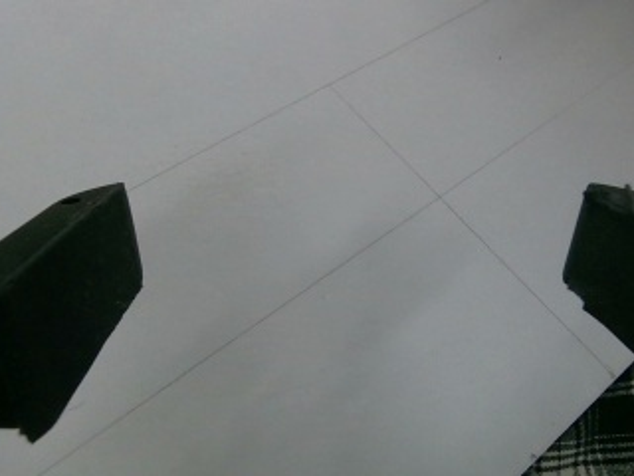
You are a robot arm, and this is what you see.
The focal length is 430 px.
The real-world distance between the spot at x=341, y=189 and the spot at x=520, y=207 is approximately 9.0 cm.
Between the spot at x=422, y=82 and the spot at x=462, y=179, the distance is 6.8 cm.
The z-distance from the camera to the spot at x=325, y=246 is 20.2 cm.
